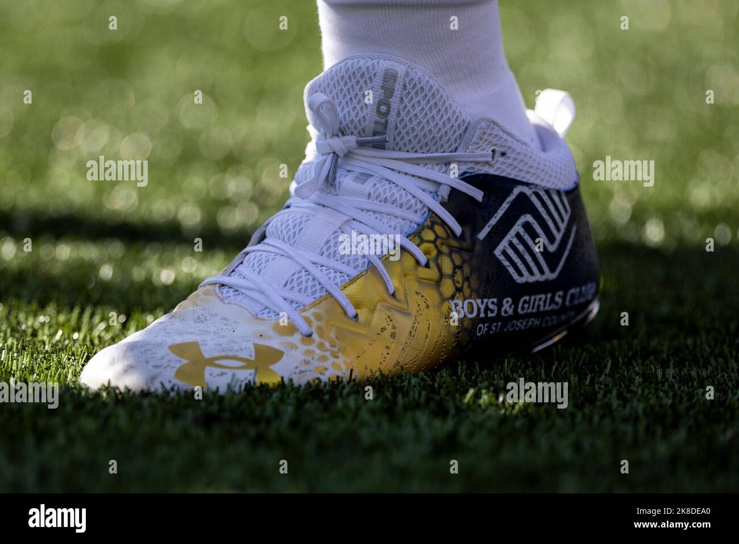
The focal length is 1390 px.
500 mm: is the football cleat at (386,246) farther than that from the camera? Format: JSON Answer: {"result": true}
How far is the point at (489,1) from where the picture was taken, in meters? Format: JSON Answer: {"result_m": 0.803}
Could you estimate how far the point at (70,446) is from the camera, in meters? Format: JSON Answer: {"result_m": 0.649}
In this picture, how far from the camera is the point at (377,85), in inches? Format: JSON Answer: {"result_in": 30.6}
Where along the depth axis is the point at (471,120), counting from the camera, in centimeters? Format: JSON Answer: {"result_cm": 79.5}
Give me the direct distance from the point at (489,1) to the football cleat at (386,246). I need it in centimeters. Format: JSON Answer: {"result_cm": 15.7}
